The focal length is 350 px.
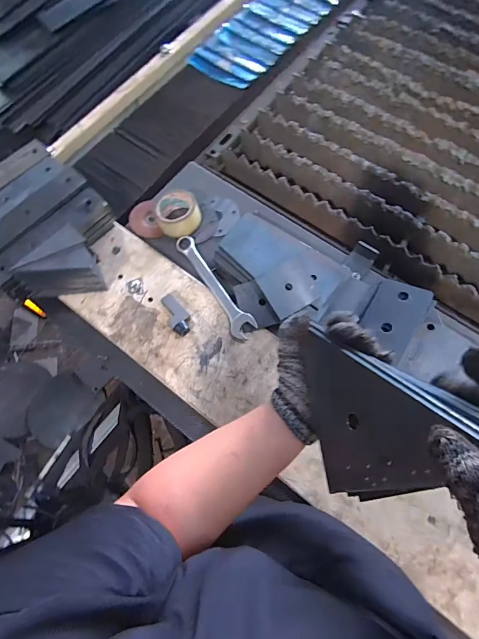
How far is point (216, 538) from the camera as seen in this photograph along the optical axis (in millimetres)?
375

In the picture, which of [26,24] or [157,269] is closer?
[157,269]

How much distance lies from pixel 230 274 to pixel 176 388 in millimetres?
263

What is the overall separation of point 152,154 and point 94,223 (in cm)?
30.9

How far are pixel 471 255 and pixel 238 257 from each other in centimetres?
51.8

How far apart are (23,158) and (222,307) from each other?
55.2 centimetres

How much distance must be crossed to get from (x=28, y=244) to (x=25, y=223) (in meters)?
0.05

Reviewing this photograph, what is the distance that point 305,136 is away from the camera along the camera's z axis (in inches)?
35.49

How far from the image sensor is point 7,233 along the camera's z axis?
71.5cm

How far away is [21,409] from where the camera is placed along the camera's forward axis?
4.869ft

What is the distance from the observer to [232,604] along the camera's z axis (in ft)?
0.73

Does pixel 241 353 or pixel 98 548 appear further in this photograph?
pixel 241 353

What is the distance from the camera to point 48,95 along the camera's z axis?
1.91 meters

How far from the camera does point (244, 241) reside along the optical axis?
2.465ft

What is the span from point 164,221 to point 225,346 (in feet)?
1.03

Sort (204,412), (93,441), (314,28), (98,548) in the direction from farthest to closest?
(93,441), (314,28), (204,412), (98,548)

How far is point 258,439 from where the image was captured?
394 mm

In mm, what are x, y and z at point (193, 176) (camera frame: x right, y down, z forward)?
(-114, -356, 870)

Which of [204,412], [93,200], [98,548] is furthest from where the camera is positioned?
[93,200]

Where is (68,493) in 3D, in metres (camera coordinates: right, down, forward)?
(-0.661, 0.673, 1.351)

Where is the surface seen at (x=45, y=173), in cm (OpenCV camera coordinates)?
(-41.6, -31.3, 75.0)

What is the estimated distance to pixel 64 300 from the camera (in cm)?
75.1

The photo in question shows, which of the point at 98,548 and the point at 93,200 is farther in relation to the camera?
the point at 93,200
